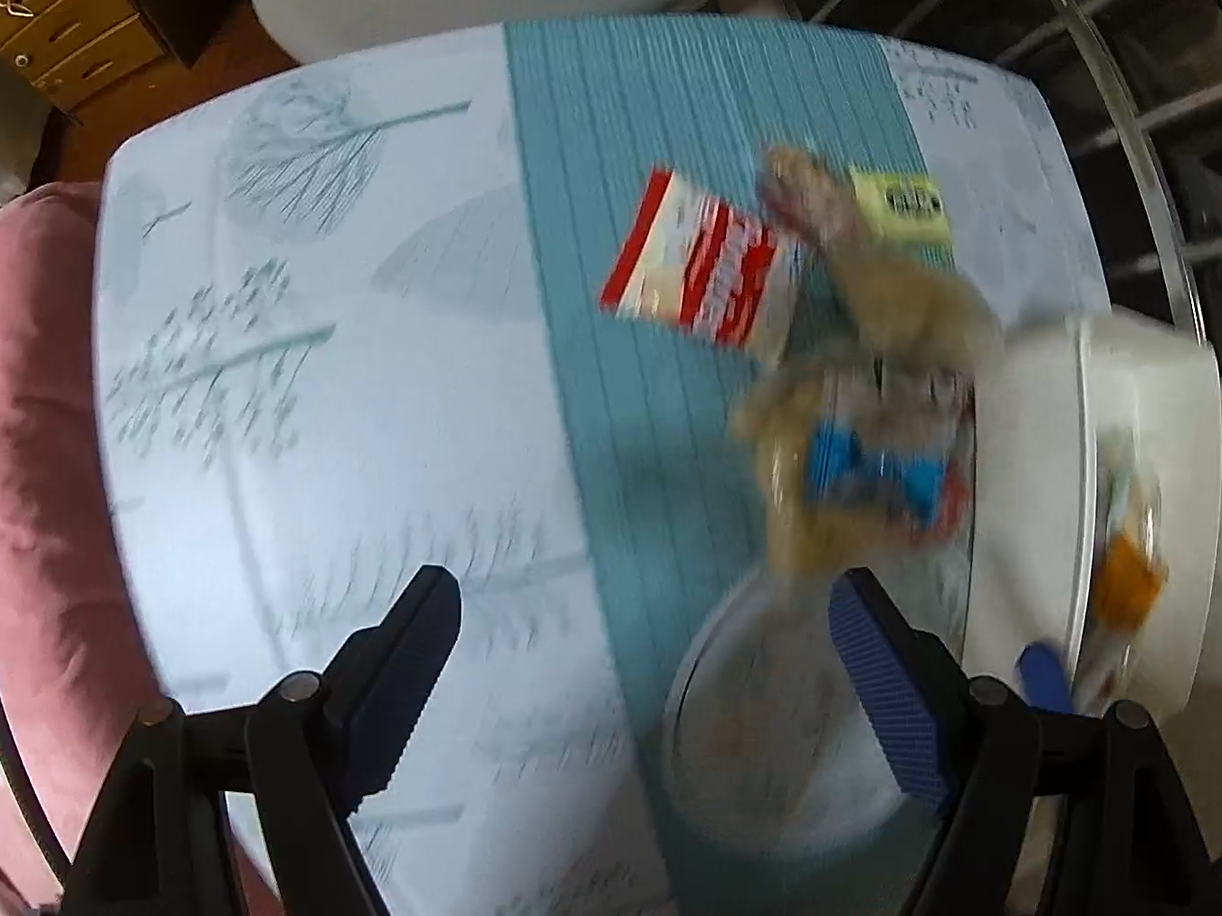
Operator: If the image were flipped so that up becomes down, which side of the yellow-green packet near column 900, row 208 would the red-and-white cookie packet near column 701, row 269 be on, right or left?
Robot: left
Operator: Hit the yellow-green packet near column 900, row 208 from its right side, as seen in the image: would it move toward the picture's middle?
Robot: yes
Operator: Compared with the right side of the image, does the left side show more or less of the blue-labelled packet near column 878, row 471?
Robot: less
